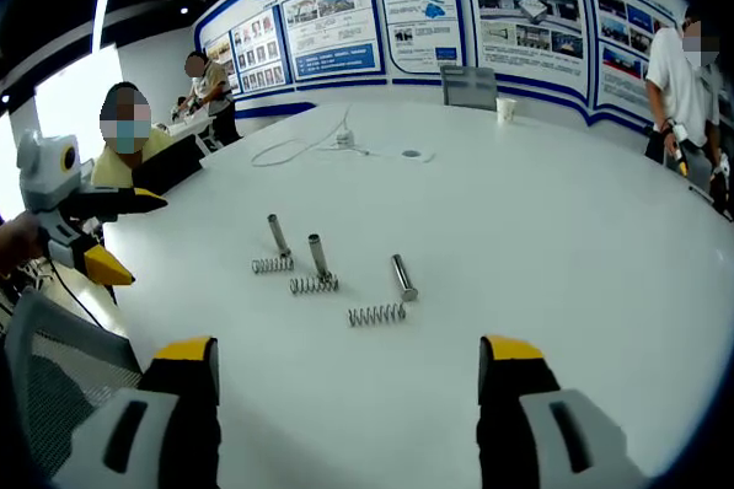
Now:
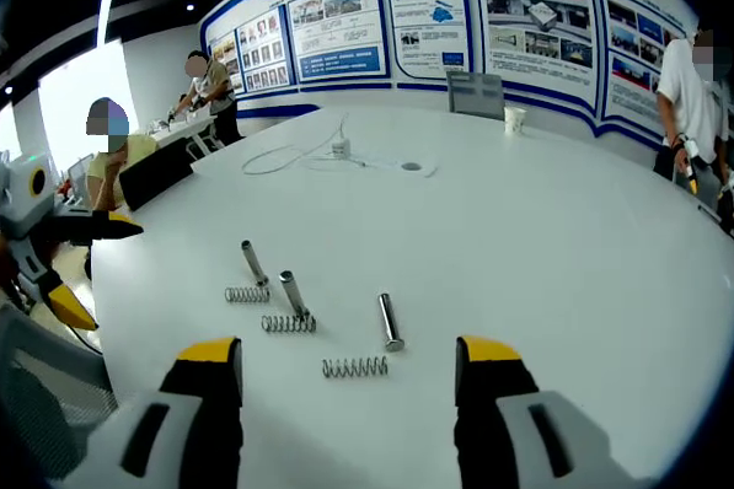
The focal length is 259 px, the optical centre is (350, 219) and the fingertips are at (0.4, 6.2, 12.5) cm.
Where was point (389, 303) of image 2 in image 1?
[401, 262]
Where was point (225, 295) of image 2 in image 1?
[252, 267]
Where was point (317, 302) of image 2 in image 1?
[338, 266]
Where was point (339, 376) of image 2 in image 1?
[363, 323]
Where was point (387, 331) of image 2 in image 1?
[402, 284]
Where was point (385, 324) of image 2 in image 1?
[399, 279]
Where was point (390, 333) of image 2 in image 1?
[404, 286]
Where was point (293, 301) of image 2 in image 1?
[318, 263]
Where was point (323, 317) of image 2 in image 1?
[344, 277]
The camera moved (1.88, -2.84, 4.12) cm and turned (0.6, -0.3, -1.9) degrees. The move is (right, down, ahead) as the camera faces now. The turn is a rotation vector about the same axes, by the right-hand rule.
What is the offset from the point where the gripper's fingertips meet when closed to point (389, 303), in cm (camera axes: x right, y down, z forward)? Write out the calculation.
In image 1: (401, 262)
Lens distortion: too large to triangulate
Depth ≈ 23.2 cm
Right of the camera ≈ 3.6 cm
Down from the camera ≈ 7.9 cm
From the fingertips = (right, down, depth) − fingertips = (3.6, 7.9, 23.2) − (0.4, 6.2, 12.5) = (3.2, 1.7, 10.7) cm
If I closed now, would that point be between the fingertips? no
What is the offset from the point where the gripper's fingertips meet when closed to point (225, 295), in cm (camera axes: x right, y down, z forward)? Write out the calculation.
In image 1: (252, 267)
Lens distortion: too large to triangulate
Depth ≈ 25.9 cm
Right of the camera ≈ -14.1 cm
Down from the camera ≈ 8.6 cm
From the fingertips = (right, down, depth) − fingertips = (-14.1, 8.6, 25.9) − (0.4, 6.2, 12.5) = (-14.5, 2.4, 13.4) cm
If I closed now, would that point be between the fingertips? no
